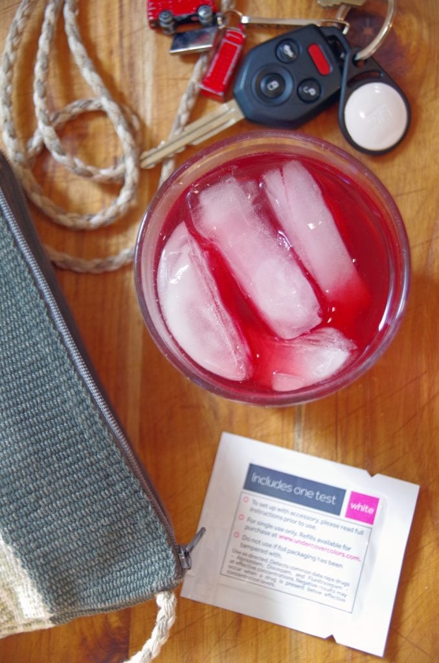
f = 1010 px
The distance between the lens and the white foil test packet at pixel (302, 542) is 15.9 in.
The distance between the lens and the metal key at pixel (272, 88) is 15.9 in.
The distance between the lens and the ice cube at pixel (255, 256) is 14.9 in.
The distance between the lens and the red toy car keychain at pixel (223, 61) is 16.2 in.
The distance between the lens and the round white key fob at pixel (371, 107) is 15.8 in.
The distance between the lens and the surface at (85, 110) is 16.3 in.
